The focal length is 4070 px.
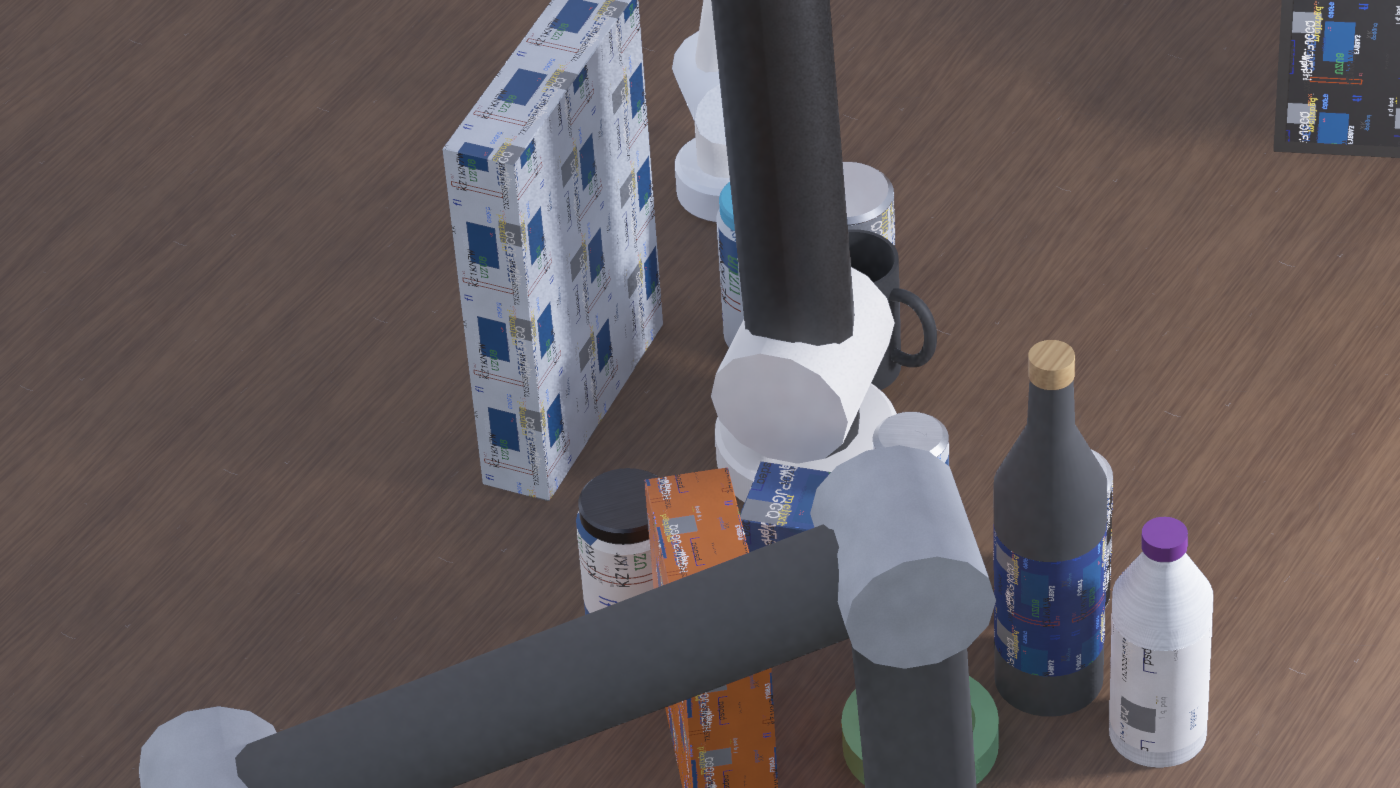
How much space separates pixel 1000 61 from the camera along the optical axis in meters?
3.362

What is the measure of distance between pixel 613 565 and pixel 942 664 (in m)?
0.748

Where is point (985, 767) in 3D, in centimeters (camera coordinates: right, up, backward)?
(19.4, -25.4, -276.8)

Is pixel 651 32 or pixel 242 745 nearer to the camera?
pixel 242 745

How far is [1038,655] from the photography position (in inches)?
109.18

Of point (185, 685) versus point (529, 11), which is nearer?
point (185, 685)

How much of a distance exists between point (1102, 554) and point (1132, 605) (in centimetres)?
6.0

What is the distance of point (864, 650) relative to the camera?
204.0 cm

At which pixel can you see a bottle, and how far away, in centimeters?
(1050,551), 270.5 centimeters

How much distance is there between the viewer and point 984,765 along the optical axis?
9.074 ft

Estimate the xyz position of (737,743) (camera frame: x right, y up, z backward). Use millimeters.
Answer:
(25, -228, -2657)

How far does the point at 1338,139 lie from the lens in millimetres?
3081

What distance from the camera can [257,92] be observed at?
3383 millimetres

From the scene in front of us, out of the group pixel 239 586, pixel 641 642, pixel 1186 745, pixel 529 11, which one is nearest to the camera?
pixel 641 642

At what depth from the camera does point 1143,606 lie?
2683 mm

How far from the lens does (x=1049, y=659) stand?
2774 millimetres

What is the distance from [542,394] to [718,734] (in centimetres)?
38.3

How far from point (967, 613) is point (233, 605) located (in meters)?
1.015
